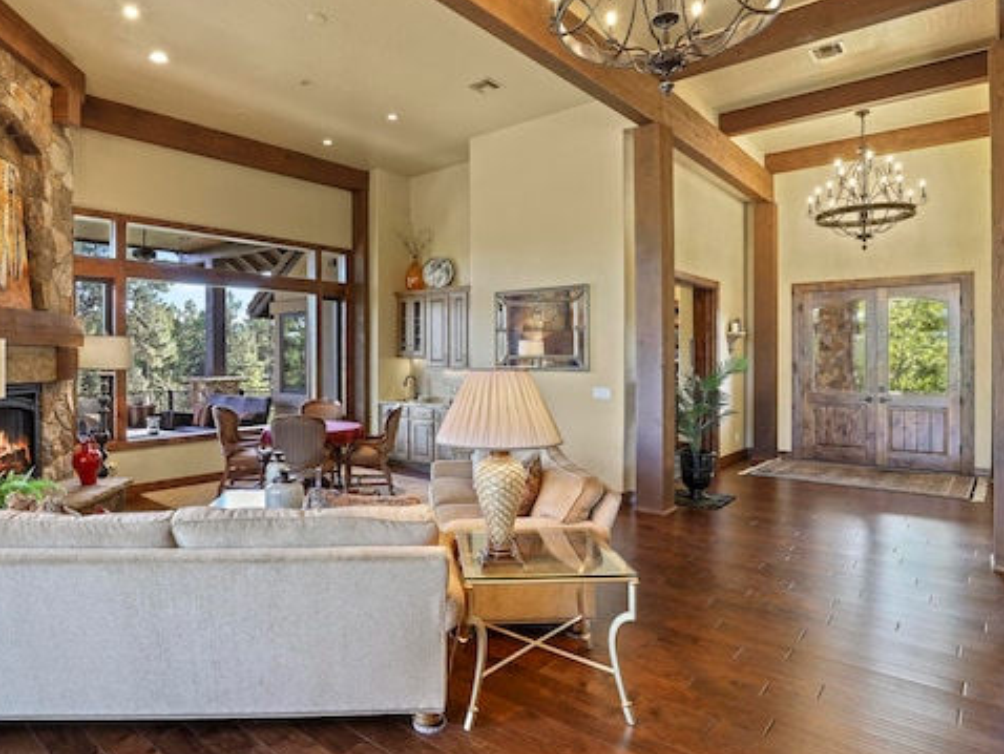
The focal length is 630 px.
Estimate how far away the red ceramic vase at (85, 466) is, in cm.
496.5
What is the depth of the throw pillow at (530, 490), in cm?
354.1
